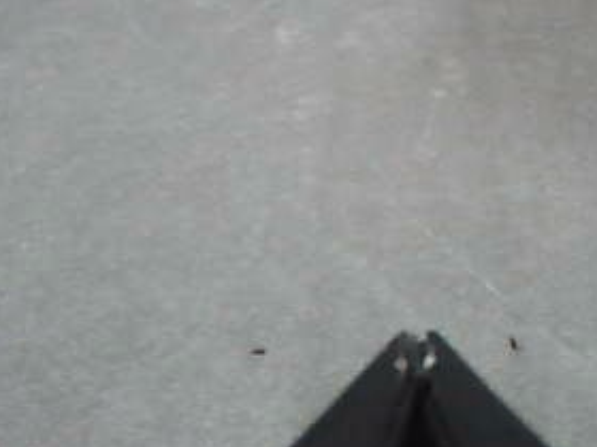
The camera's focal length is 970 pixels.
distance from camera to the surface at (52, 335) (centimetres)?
Maybe 30.2 centimetres.
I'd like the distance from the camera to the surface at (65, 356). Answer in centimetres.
The depth is 29.4 centimetres.
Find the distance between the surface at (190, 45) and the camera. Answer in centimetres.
That's 43.8 centimetres.
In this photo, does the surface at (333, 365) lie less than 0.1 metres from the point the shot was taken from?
No
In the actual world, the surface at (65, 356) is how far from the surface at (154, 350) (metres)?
roughly 0.026 metres
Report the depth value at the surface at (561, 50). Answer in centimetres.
Its depth is about 39.7 centimetres.
